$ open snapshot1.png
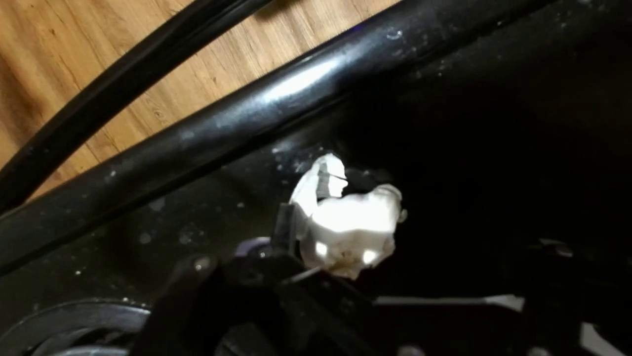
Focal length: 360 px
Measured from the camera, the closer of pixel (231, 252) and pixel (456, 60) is pixel (456, 60).
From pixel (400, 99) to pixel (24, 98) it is 1323 millimeters.
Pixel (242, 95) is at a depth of 160 millimeters.
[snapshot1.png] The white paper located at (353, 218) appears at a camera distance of 147 millimeters.
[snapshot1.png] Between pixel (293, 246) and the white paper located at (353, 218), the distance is 27 millimeters.
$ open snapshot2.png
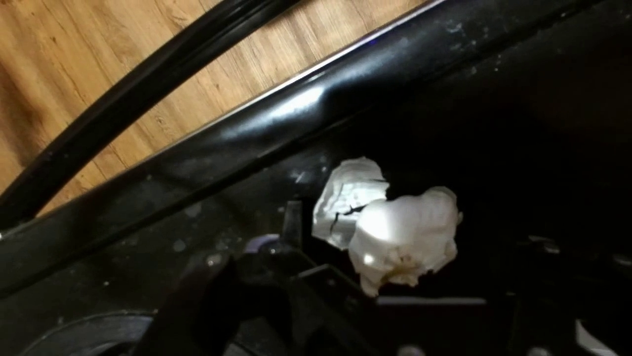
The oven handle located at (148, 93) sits 227 millimeters from the camera.
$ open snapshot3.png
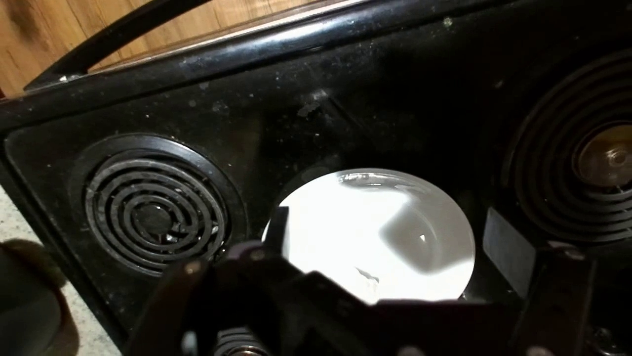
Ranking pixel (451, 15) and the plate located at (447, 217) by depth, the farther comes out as the plate located at (447, 217).
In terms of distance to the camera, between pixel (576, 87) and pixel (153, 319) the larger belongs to pixel (576, 87).
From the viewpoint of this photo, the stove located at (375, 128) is 336 millimeters away.
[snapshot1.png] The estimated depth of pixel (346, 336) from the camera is 76 millimeters.
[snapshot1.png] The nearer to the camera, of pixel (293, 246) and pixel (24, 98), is pixel (293, 246).
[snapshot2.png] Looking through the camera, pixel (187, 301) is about 93 millimeters away.
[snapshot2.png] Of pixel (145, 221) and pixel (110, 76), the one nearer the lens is pixel (145, 221).
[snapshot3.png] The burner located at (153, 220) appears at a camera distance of 383 millimeters.
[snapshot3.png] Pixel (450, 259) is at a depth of 386 millimeters.
